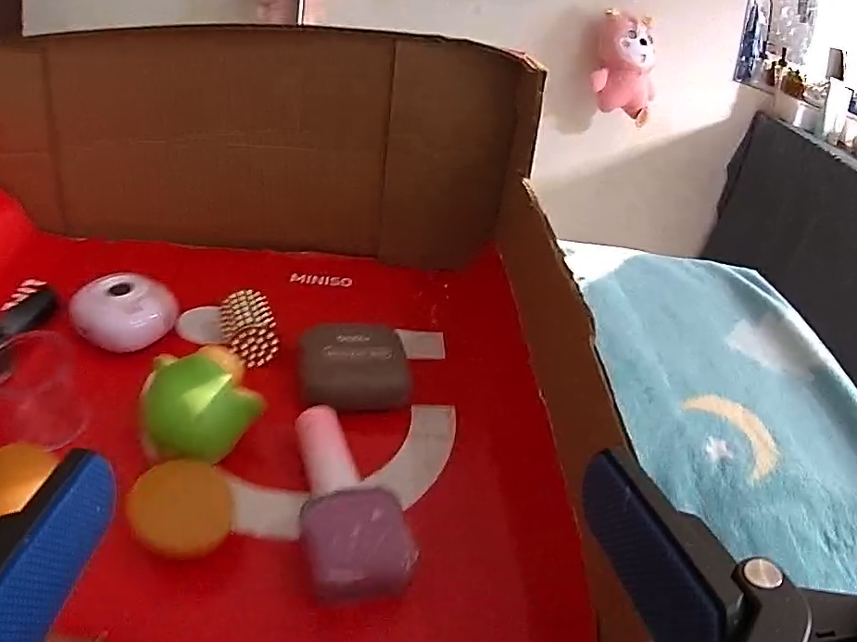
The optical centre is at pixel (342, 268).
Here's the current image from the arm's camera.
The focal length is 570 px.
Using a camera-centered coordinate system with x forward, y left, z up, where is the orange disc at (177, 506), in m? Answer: (0.173, 0.056, -0.072)
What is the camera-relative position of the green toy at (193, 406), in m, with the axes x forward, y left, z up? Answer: (0.195, 0.054, -0.041)
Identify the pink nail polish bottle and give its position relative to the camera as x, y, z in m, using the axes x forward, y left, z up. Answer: (0.167, -0.003, -0.077)
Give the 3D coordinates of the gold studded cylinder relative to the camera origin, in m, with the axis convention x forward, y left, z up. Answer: (0.256, 0.044, -0.016)
